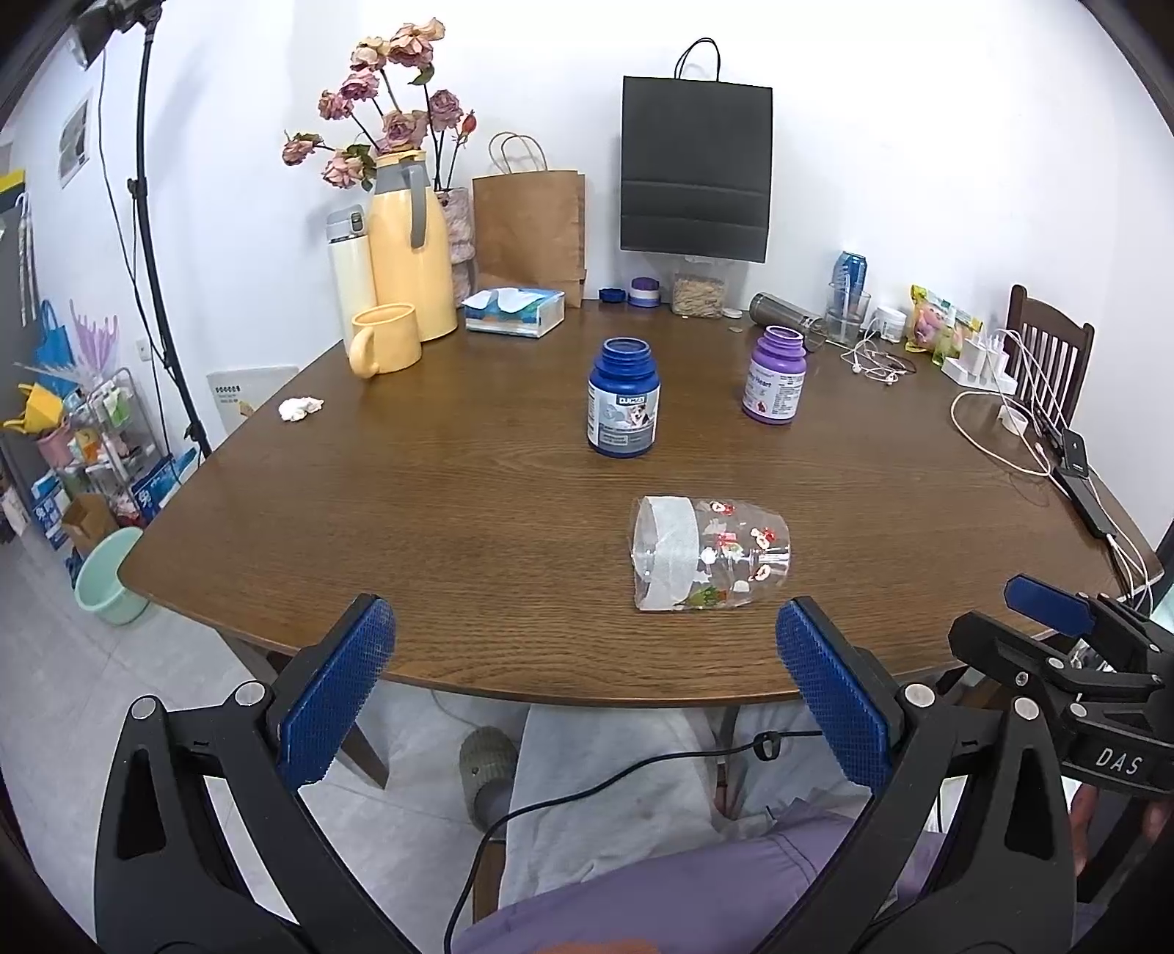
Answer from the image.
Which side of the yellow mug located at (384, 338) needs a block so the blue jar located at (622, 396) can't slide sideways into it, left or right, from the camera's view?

right

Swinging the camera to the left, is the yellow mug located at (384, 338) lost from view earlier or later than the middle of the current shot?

later

